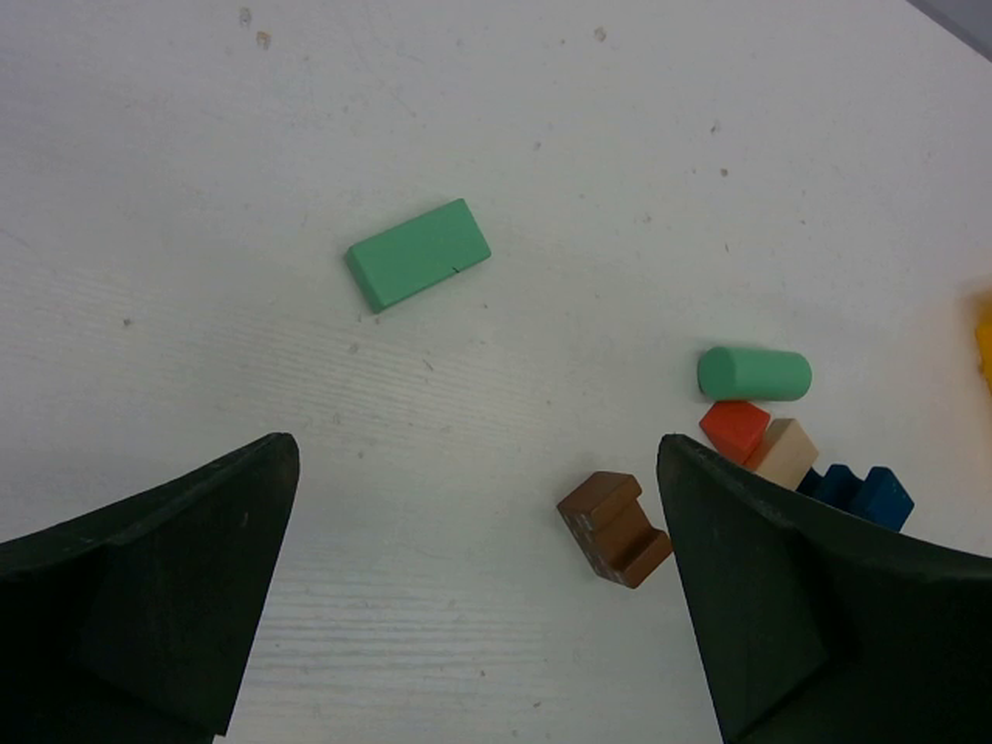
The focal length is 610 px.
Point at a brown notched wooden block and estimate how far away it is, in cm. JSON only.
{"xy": [625, 549], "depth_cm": 28.2}
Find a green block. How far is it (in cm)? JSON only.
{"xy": [411, 256], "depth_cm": 26.1}
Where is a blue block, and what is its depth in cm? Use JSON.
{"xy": [884, 502], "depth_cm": 31.8}
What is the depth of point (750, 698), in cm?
9.6
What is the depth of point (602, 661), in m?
0.304
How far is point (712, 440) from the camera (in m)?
0.338
